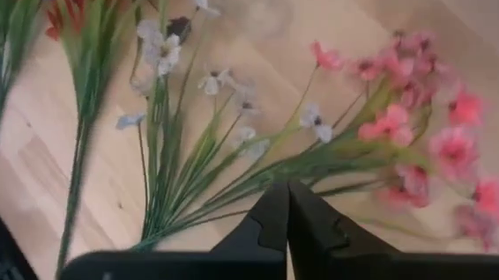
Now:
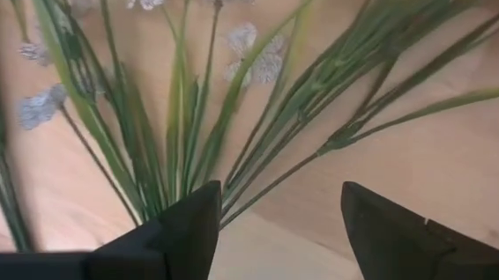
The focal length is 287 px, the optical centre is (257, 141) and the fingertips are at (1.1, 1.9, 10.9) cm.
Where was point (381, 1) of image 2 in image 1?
[319, 149]
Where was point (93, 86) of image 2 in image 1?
[160, 119]
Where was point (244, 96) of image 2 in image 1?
[236, 160]
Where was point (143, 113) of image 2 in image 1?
[178, 144]
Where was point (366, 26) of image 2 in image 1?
[307, 158]
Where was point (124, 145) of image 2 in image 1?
[160, 155]
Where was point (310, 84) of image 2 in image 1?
[270, 172]
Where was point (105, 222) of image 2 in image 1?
[125, 190]
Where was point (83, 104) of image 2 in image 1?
[151, 126]
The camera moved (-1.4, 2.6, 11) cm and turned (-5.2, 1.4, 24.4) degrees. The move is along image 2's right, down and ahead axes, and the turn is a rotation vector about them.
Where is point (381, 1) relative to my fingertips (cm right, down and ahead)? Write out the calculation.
In image 1: (319, 149)
Lens distortion: small
Without the rotation = (319, 149) rotated by (5.2, -1.4, -24.4) degrees = (305, 99)
Shift in y = 99 - 1 = 98 px
Pixels from centre = 99 - 141 = -42 px
Depth = (focal length · move down - pixels from centre · move ahead) / shift = (287 · 2.6 - (-42) · 11) / 98 = (746.2 - (-462)) / 98 = 1208.2 / 98 = 12.3 cm
Right of the camera = (x - centre x) · depth / focal length = (381 - 257) · 12.3 / 287 = 5.3 cm
Down from the camera = (y - centre y) · depth / focal length = (1 - 141) · 12.3 / 287 = -6.0 cm
From the fingertips = (right, down, depth) - fingertips = (5.3, -6.0, 12.3) - (1.1, 1.9, 10.9) = (4.2, -7.9, 1.4) cm
Would closing now pinch that exact spot? no
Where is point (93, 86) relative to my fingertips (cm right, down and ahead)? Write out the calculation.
In image 1: (160, 119)
Lens distortion: small
Without the rotation = (160, 119) rotated by (5.2, -1.4, -24.4) degrees = (146, 137)
Shift in x = 146 - 93 = 53 px
Pixels from centre = 146 - 257 = -111 px
Depth = (focal length · move right - pixels from centre · move ahead) / shift = (287 · (-1.4) - (-111) · 11) / 53 = (-401.8 - (-1221)) / 53 = 819.2 / 53 = 15.5 cm
Right of the camera = (x - centre x) · depth / focal length = (93 - 257) · 15.5 / 287 = -8.9 cm
Down from the camera = (y - centre y) · depth / focal length = (86 - 141) · 15.5 / 287 = -3.0 cm
From the fingertips = (right, down, depth) - fingertips = (-8.9, -3.0, 15.5) - (1.1, 1.9, 10.9) = (-10.0, -4.9, 4.6) cm
Would closing now pinch that exact spot? no
